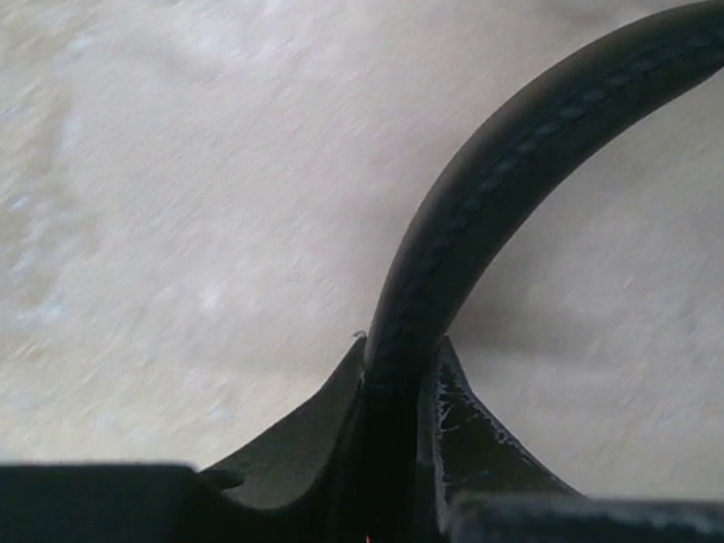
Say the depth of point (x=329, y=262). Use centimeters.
Approximately 15.3 cm.
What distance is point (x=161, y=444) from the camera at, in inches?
Approximately 7.0 in.
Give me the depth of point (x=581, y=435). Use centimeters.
Approximately 16.0 cm.
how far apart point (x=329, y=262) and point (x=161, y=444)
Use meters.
Approximately 0.066 m.
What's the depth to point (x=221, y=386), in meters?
Approximately 0.169 m.
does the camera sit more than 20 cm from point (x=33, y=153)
No.
